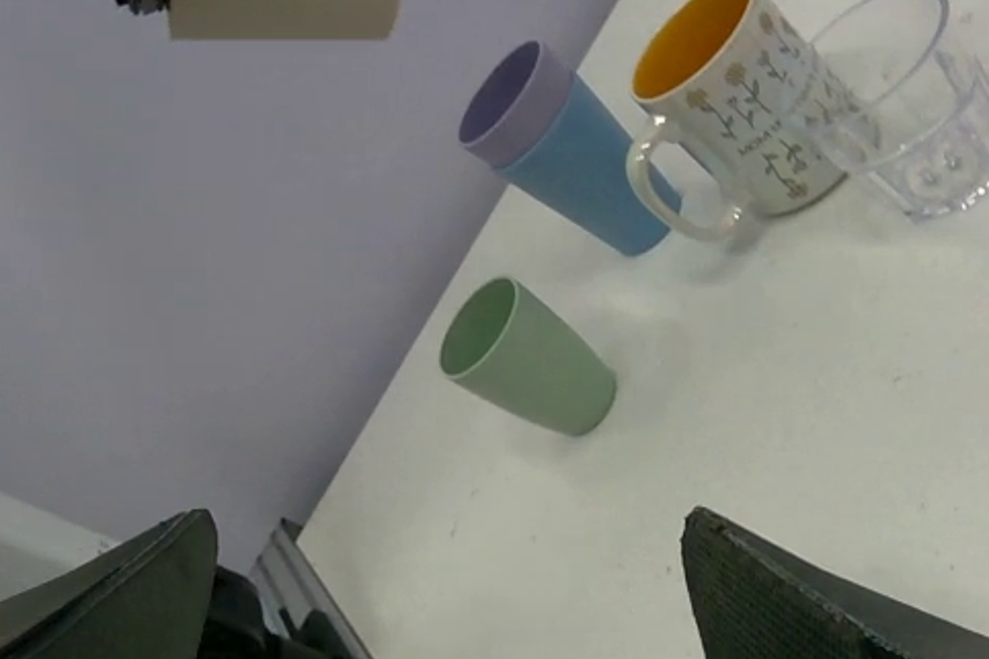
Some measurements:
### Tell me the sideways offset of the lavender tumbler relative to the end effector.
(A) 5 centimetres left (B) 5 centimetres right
B

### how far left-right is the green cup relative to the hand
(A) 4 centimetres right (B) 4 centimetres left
A

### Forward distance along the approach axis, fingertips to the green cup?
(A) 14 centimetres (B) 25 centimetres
B

